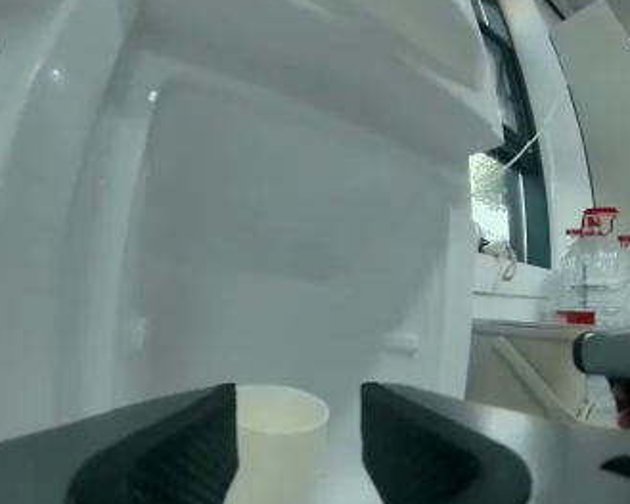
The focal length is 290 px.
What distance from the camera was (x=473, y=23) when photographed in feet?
0.528

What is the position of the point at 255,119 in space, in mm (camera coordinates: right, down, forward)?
(-38, -87, 175)

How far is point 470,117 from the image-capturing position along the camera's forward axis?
19.4 centimetres

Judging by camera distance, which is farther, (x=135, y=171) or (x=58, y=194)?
(x=135, y=171)

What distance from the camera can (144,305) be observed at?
0.818 feet

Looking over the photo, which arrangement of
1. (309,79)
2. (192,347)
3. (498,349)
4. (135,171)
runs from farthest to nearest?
(498,349) > (192,347) > (309,79) > (135,171)

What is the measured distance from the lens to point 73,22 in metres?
0.075

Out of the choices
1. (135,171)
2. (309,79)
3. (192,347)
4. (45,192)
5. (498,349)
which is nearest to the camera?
(45,192)

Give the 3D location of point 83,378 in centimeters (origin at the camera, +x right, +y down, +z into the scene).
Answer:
(-10.0, 5.7, 9.9)

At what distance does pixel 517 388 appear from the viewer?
0.385m

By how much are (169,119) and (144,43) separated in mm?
44

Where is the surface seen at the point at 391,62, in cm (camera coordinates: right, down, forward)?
(4.7, -11.3, 15.2)

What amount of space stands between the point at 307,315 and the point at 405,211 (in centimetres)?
15.6

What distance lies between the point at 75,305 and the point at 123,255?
3.2 cm

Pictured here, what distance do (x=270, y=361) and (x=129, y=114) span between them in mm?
275

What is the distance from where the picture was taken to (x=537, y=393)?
0.350 meters

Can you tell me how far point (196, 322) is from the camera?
27.8cm

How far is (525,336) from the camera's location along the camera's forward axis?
15.34 inches

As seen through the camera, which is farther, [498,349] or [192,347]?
[498,349]

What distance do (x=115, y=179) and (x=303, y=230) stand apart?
0.653 ft

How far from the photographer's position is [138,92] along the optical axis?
0.387 feet

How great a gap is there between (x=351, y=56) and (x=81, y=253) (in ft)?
0.564

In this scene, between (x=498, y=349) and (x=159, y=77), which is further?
(x=498, y=349)
